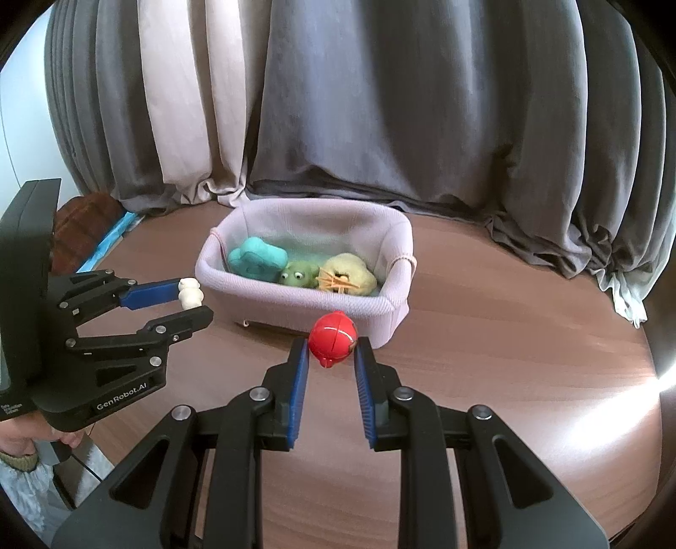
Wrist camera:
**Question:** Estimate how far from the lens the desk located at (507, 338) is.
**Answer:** 28.2 centimeters.

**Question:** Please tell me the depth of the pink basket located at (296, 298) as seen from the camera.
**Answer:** 22.7 centimeters.

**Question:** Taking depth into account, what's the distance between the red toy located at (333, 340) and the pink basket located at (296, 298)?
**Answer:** 11.8 centimeters.

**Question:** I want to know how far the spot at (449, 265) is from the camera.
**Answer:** 38.8 centimeters.

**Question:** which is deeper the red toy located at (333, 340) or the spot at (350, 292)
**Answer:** The spot at (350, 292).

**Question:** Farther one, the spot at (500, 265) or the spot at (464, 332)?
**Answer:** The spot at (500, 265).

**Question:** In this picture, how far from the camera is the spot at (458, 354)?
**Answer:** 27.9 centimeters.

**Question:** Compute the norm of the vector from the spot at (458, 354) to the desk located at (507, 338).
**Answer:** 8.2 centimeters.

